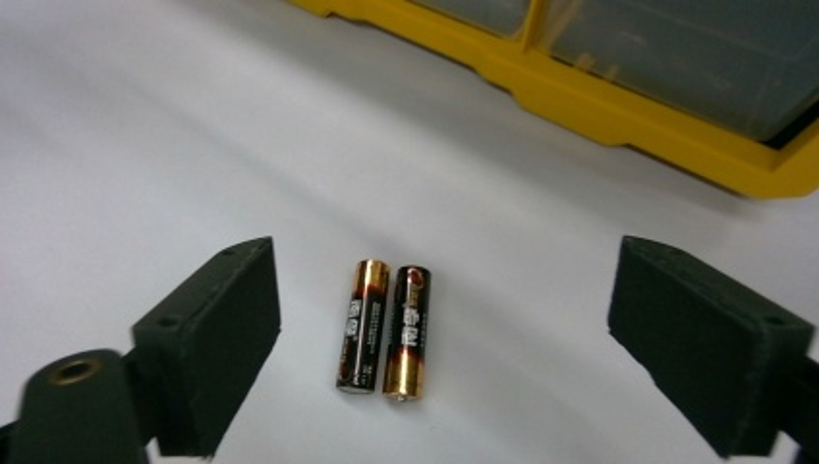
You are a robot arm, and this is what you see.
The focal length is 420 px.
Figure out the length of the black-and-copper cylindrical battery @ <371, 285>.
The span of the black-and-copper cylindrical battery @ <371, 285> along its longest direction is 48 mm.
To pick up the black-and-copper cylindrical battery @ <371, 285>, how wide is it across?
The span of the black-and-copper cylindrical battery @ <371, 285> from edge to edge is 13 mm.
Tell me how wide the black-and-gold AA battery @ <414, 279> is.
Measured across, the black-and-gold AA battery @ <414, 279> comes to 13 mm.
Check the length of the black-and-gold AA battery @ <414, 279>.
The real-world length of the black-and-gold AA battery @ <414, 279> comes to approximately 48 mm.
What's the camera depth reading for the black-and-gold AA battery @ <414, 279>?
Along the camera's viewing axis, the black-and-gold AA battery @ <414, 279> is 162 mm out.
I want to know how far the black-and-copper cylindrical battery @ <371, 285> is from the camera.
The black-and-copper cylindrical battery @ <371, 285> sits 161 mm from the camera.
